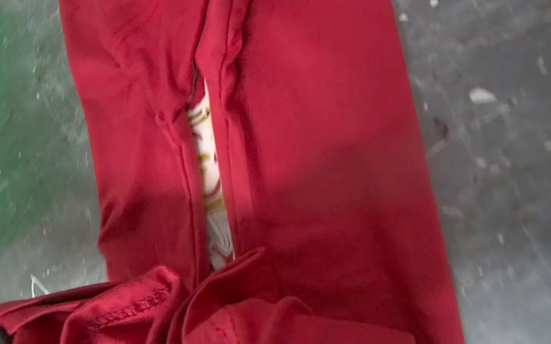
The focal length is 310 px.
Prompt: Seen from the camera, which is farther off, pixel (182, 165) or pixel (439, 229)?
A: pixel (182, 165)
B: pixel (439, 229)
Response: A

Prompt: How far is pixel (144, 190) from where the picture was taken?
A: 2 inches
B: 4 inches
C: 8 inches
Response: C

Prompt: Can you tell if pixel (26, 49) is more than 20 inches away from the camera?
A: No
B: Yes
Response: A

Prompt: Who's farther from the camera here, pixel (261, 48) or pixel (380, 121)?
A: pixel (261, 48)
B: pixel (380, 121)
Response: A

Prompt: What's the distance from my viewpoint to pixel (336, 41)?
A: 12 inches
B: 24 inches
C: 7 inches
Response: C

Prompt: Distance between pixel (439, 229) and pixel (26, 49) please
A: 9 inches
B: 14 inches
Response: B

